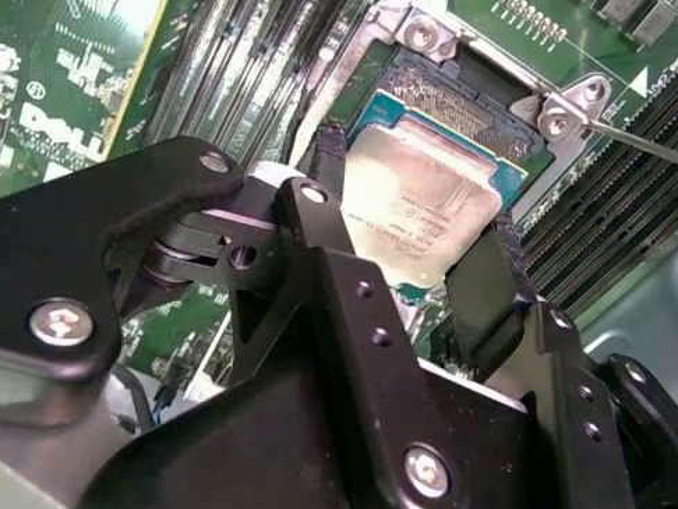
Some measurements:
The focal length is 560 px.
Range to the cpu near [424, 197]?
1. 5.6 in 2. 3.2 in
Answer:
1. 5.6 in
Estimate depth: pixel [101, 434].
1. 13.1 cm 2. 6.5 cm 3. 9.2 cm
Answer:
2. 6.5 cm
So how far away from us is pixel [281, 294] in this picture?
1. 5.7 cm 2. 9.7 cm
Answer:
2. 9.7 cm
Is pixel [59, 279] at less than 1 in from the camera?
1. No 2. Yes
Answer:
1. No
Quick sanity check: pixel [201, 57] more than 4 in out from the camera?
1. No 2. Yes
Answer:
2. Yes
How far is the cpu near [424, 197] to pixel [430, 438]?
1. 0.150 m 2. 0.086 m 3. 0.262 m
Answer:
2. 0.086 m
